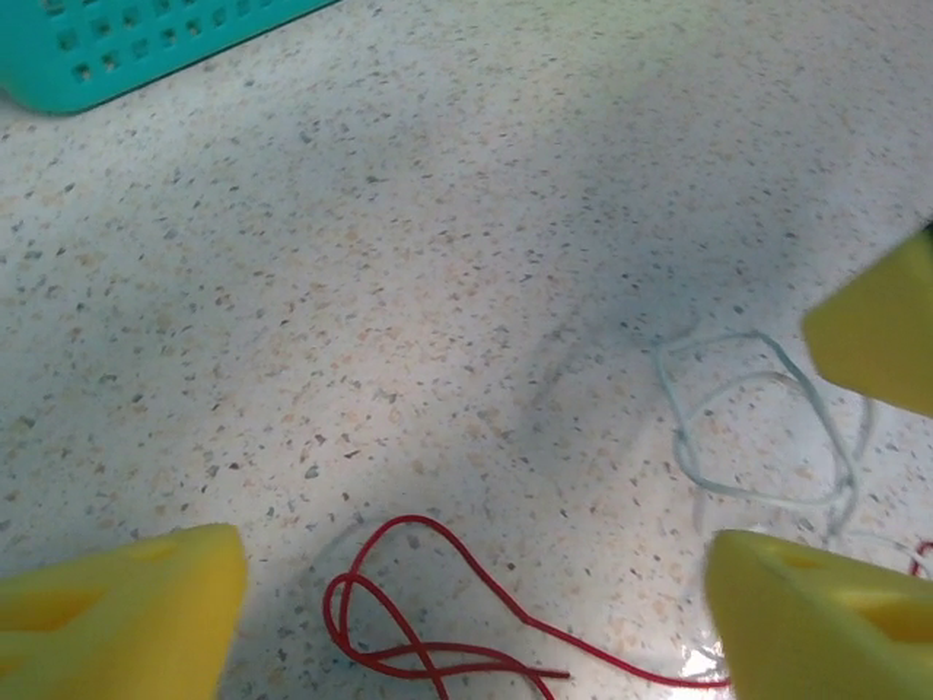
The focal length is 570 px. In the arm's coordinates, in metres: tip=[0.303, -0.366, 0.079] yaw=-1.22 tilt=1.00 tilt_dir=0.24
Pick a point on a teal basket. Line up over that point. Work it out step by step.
Teal basket: pixel (73, 54)
Spot straight below the gripper: (433, 599)
Offset right in the image ≈ -0.125 m
Offset up in the image ≈ 0.153 m
Image right, in the arm's axes = (cos(yaw), sin(yaw)) = (cos(-1.22), sin(-1.22)) = (0.344, -0.939)
Image up, in the arm's axes = (-sin(yaw), cos(yaw)) = (0.939, 0.344)
Move = offset right · image right + offset up · image up = -0.125 · (0.344, -0.939) + 0.153 · (0.939, 0.344) = (0.101, 0.170) m
New position = tip + move = (0.303, -0.366) + (0.101, 0.170) = (0.404, -0.196) m
Length of the move = √(0.101² + 0.170²) = 0.198 m
Lined up before the move (within 0.02 m)? 0.198 ≥ 0.02, so no
